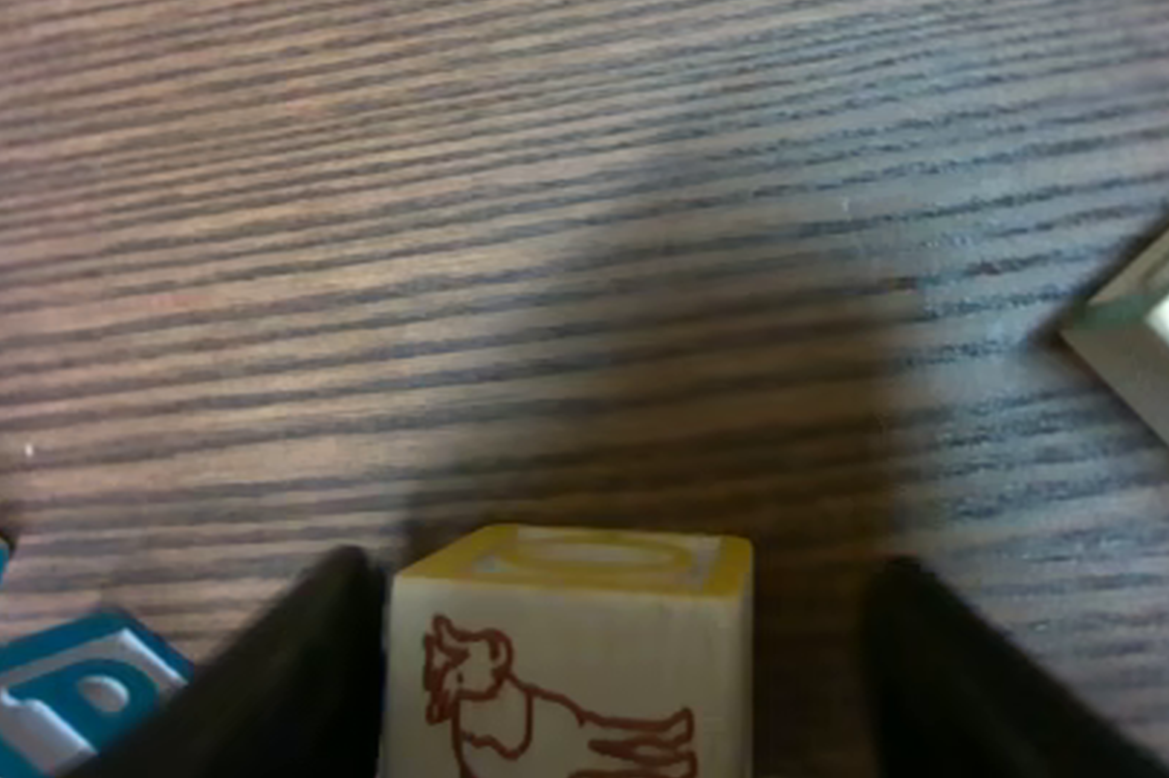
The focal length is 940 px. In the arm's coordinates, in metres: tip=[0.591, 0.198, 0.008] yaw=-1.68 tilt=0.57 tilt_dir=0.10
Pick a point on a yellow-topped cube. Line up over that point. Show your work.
Yellow-topped cube: pixel (571, 631)
Where the gripper would land: (646, 600)
Gap right in the image: about -0.004 m
Gap up in the image: about 0.002 m
Image right, in the arm's axes = (cos(yaw), sin(yaw)) = (cos(-1.68), sin(-1.68)) = (-0.109, -0.994)
Image up, in the arm's axes = (-sin(yaw), cos(yaw)) = (0.994, -0.109)
Move = gap right * image right + gap up * image up = -0.004 * (-0.109, -0.994) + 0.002 * (0.994, -0.109) = (0.002, 0.004) m
Goal = tip + move = (0.591, 0.198) + (0.002, 0.004) = (0.593, 0.202) m
Length of the move = sqrt(0.002^2 + 0.004^2) = 0.004 m
Lined up to begin with (within 0.02 m)? 0.004 < 0.02, so yes
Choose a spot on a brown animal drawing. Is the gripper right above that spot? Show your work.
Brown animal drawing: pixel (525, 733)
Where the gripper would land: (646, 600)
Gap right in the image: about -0.007 m
Gap up in the image: about -0.007 m
Image right, in the arm's axes = (cos(yaw), sin(yaw)) = (cos(-1.68), sin(-1.68)) = (-0.109, -0.994)
Image up, in the arm's axes = (-sin(yaw), cos(yaw)) = (0.994, -0.109)
Move = gap right * image right + gap up * image up = -0.007 * (-0.109, -0.994) + (-0.007) * (0.994, -0.109) = (-0.006, 0.008) m
Goal = tip + move = (0.591, 0.198) + (-0.006, 0.008) = (0.585, 0.206) m
Length of the move = sqrt((-0.006)^2 + 0.008^2) = 0.010 m
Lined up (within 0.02 m)? 0.010 < 0.02, so yes
